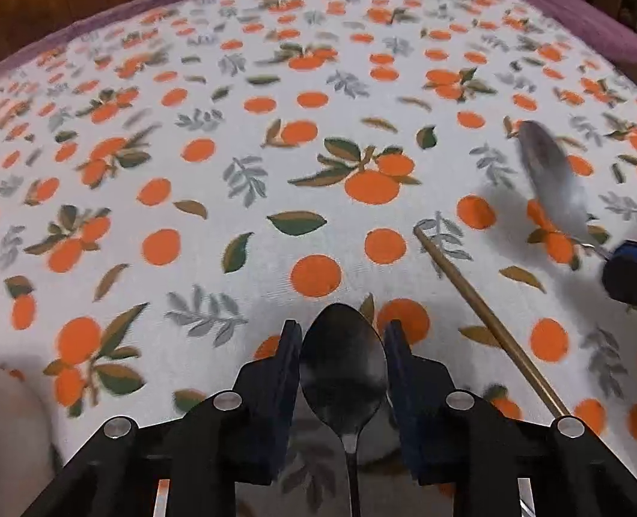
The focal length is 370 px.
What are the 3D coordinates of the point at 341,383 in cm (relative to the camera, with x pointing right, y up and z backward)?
(0.7, -3.9, -11.0)

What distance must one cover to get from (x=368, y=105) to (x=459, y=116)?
6.0cm

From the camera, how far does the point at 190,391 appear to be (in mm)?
135

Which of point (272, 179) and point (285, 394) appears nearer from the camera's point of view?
point (285, 394)

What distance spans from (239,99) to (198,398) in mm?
191

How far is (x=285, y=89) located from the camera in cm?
23.7

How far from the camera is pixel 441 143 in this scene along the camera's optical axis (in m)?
0.202

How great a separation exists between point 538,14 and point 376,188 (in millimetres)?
426

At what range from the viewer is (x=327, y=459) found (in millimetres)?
120

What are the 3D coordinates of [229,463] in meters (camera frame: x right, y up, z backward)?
(-0.019, -0.043, -0.068)

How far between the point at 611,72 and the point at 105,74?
0.529 meters

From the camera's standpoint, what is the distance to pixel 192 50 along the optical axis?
285 millimetres

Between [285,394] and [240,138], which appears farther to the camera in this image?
[240,138]

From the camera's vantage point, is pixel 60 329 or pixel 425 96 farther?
pixel 425 96

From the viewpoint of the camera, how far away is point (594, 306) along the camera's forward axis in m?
0.142

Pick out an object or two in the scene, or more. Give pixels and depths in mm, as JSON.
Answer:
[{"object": "orange-print tablecloth", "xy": [225, 143], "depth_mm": 209}, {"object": "brown chopstick", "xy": [490, 323], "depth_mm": 142}]

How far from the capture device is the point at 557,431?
0.204 ft

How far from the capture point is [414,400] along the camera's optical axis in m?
0.082
